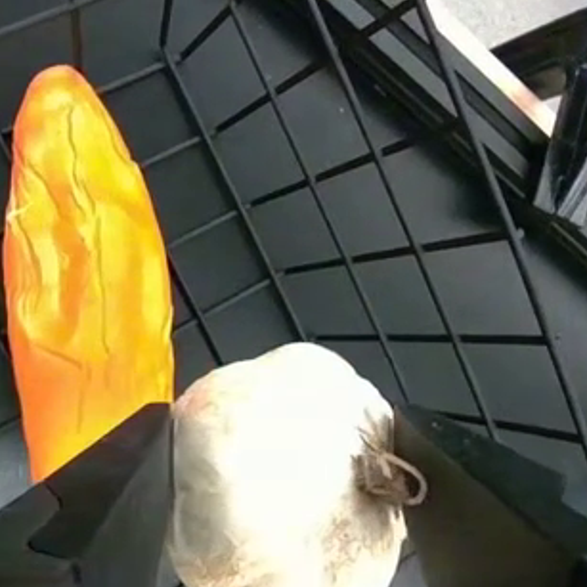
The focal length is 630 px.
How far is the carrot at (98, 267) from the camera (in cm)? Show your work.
Actual size ≈ 4.2 cm
Endpoints: (2, 278), (166, 261)
Size in pixels = √((166 − 2)² + (278 − 261)²) = 165 px
Distance from the camera = focal length × actual size / size in pixels = 630 × 4.2 / 165 = 16.0 cm
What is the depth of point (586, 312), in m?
0.257
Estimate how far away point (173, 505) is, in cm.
10.5
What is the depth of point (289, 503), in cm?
10.0
